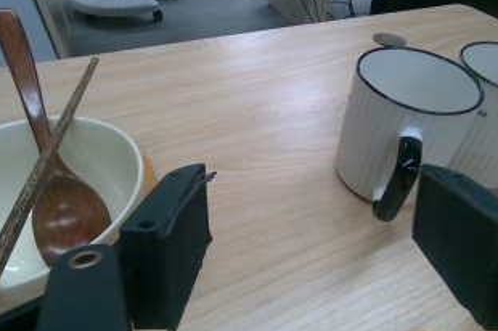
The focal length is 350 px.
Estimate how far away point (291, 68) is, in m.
0.425
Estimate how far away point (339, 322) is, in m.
0.211
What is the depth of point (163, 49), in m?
0.440
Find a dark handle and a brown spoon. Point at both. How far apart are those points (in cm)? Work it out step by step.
Dark handle: at (386, 206), depth ~ 21.9 cm
Brown spoon: at (73, 219), depth ~ 19.9 cm
Difference across the image ~ 18.6 cm
Depth difference = 21.9 - 19.9 = 2.0 cm
Distance = sqrt(difference across the image**2 + depth difference**2) = sqrt(18.6**2 + 2.0**2) = 18.7 cm
